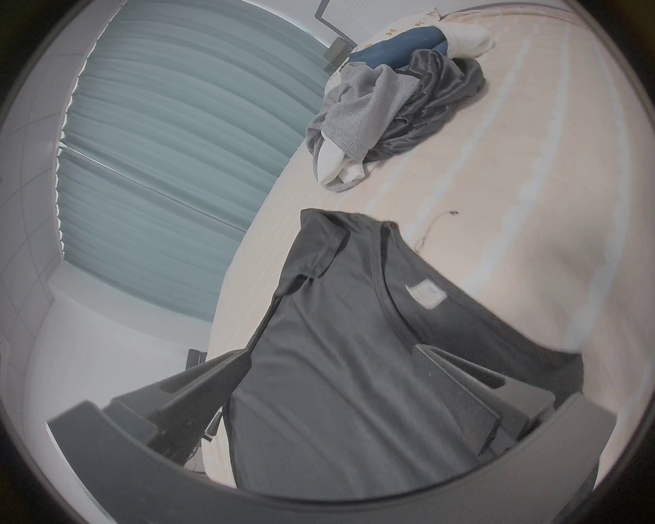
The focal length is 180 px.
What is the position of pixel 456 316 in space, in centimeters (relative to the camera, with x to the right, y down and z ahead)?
(8.8, 3.6, 10.1)

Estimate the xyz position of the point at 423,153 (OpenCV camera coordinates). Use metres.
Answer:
(0.115, -0.129, 0.174)

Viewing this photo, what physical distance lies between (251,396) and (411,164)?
1.517ft

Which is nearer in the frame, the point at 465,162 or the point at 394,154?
the point at 465,162

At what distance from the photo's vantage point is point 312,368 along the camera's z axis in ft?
0.615

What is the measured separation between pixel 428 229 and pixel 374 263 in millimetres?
60

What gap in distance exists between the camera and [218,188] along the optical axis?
1.269 meters

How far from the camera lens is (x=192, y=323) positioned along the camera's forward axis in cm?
202.8

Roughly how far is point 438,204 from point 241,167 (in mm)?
1509

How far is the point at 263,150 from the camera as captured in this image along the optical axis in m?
1.190

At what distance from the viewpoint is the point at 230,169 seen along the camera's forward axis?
120.7cm

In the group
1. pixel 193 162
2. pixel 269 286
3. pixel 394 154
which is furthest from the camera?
pixel 193 162

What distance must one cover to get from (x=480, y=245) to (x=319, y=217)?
173 mm

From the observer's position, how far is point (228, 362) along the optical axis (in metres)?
0.070

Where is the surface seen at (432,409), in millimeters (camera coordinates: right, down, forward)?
(70, 98, 85)

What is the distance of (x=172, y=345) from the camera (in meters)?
1.676

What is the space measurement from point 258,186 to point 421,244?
4.971 feet

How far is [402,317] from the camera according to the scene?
133mm

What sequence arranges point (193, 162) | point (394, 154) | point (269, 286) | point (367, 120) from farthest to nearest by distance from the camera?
point (193, 162) → point (269, 286) → point (394, 154) → point (367, 120)

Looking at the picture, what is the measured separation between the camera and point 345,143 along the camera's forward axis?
19.1 cm

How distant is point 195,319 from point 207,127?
2.362 metres

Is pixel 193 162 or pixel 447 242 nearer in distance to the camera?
pixel 447 242
